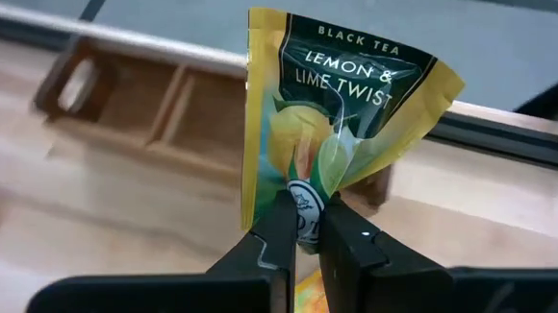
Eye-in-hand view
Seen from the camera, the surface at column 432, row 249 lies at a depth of 22.8 cm.
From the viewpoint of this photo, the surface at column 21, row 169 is 26.9 cm away.
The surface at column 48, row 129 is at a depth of 28.1 cm.
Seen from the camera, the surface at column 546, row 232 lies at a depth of 22.7 cm.
